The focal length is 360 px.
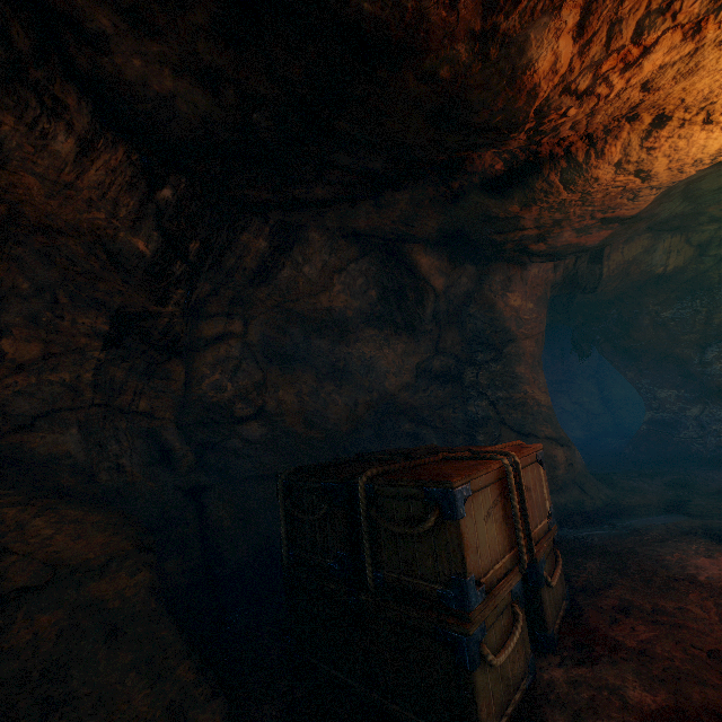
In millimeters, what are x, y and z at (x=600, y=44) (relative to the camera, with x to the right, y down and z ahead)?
(1630, -2152, 2455)

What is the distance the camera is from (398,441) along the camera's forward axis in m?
7.85

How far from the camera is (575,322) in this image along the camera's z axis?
39.9 feet

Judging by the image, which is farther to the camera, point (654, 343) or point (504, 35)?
point (654, 343)

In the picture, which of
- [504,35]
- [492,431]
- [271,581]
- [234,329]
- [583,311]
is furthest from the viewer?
[583,311]

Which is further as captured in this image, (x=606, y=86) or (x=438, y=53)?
(x=606, y=86)

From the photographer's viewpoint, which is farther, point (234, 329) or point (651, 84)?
point (234, 329)

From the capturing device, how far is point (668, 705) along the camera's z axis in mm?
2508

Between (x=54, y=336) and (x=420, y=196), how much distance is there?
4760mm

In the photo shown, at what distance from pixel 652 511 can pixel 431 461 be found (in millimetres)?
5861

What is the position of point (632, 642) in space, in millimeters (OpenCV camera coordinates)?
(2397, 2487, 3189)

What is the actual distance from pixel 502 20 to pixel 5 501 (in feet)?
17.1

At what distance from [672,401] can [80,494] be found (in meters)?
13.8

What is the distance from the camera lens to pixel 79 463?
4121 mm

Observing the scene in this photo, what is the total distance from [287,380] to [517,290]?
4.89 metres

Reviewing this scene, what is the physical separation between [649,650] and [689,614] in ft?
2.85

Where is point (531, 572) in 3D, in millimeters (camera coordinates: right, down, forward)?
(1543, 1910, 3260)

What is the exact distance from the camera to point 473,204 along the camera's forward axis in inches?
203

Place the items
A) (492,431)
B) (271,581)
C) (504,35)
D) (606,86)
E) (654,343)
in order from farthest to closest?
(654,343) → (492,431) → (271,581) → (606,86) → (504,35)

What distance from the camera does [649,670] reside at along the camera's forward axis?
2.84m

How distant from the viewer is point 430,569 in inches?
103

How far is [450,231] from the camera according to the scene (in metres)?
6.11

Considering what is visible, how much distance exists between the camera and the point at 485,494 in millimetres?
2883
